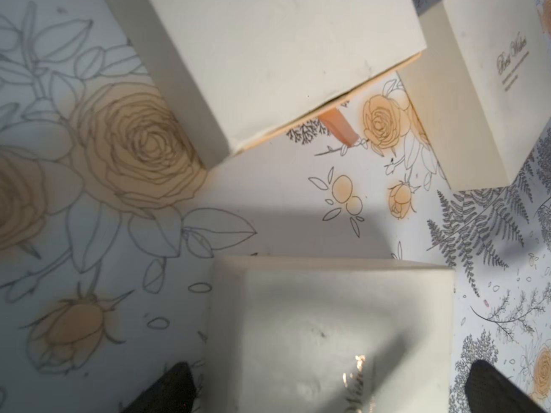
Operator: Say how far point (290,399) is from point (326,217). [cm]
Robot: 7.0 cm.
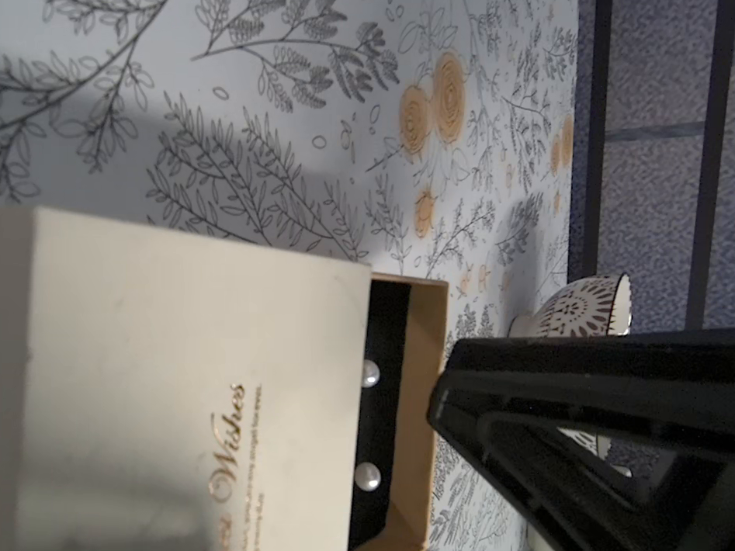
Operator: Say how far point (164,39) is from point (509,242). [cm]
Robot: 29.3 cm.
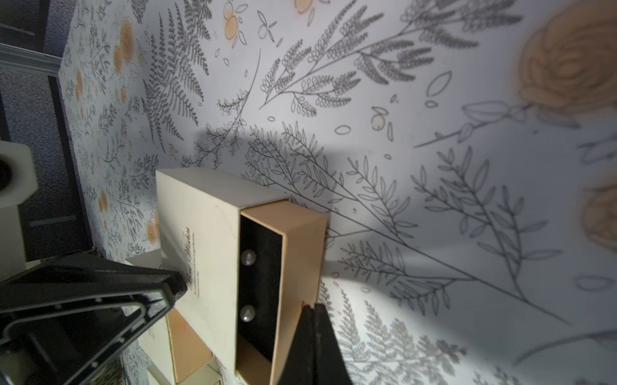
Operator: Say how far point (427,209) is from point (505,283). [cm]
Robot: 3.2 cm.
